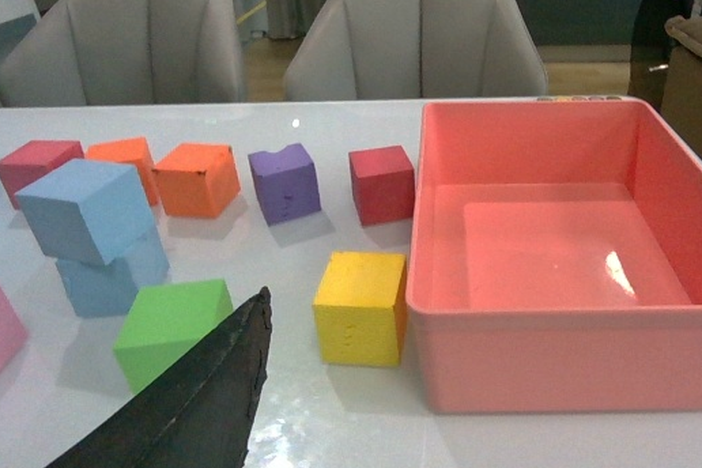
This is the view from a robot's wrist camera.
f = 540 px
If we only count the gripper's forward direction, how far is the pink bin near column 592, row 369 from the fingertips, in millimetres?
162
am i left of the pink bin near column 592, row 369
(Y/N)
Y.
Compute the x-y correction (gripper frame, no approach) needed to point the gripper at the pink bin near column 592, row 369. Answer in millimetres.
right: 96, then down: 208
